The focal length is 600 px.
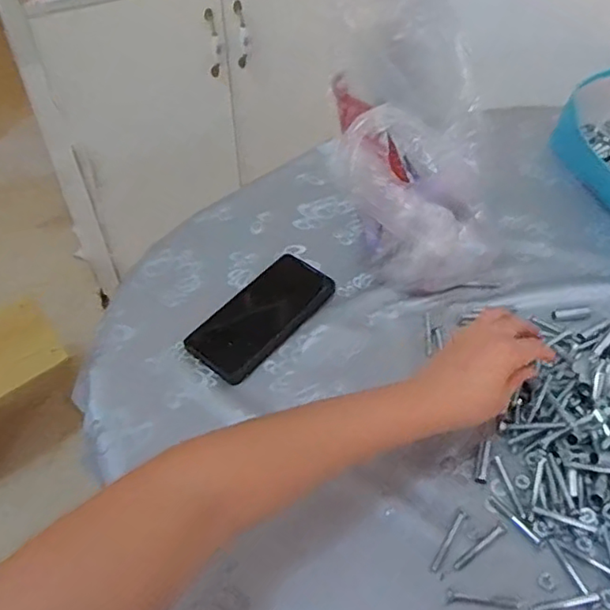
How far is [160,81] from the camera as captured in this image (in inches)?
50.09

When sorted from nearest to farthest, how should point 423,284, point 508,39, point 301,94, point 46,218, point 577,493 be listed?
point 577,493 → point 423,284 → point 508,39 → point 301,94 → point 46,218

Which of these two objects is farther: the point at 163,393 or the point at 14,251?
the point at 14,251

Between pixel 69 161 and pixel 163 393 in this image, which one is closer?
pixel 163 393

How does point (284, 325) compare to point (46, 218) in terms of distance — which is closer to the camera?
point (284, 325)

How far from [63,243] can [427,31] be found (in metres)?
1.544

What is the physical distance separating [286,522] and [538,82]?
0.893 m

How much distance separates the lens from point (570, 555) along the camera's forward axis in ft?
1.570

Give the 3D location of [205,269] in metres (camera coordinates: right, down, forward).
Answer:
(-0.116, -0.041, 0.692)

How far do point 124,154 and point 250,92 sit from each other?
324 mm

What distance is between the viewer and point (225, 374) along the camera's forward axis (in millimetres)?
592

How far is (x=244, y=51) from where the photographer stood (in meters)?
1.264

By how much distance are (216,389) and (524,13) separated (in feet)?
2.796

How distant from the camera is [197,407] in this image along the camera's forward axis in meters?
0.569

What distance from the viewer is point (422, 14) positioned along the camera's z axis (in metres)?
0.586

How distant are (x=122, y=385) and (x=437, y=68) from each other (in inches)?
17.63

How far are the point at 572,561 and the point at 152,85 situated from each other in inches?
46.26

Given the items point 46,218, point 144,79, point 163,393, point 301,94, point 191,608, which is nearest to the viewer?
point 191,608

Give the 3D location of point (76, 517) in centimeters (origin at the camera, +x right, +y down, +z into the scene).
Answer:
(-12.2, 11.4, 31.9)

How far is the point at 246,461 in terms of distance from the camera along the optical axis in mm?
374

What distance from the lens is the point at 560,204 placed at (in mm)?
767

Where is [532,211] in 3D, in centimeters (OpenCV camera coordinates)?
(28.8, -11.9, 75.6)

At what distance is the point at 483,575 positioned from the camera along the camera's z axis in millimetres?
471
